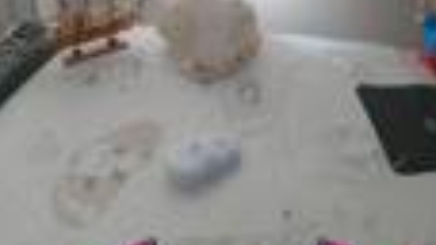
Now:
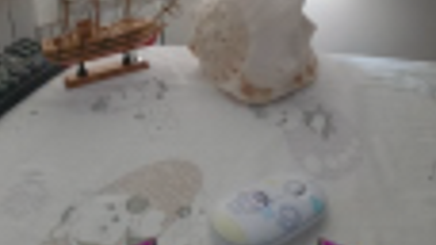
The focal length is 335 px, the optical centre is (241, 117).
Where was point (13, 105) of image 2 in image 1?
[24, 80]
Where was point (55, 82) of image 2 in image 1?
[55, 60]
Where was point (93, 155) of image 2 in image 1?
[89, 118]
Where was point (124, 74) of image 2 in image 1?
[109, 52]
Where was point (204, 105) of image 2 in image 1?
[167, 79]
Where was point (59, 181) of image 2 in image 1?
[67, 137]
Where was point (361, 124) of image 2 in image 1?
[281, 96]
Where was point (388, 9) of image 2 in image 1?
out of view
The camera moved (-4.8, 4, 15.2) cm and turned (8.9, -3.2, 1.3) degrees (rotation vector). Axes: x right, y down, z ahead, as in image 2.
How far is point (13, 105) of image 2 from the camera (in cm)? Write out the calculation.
In image 1: (24, 80)
Lens distortion: too large to triangulate
Depth ~ 38.3 cm
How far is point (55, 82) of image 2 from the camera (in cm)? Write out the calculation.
In image 1: (55, 60)
Lens distortion: too large to triangulate
Depth ~ 44.9 cm
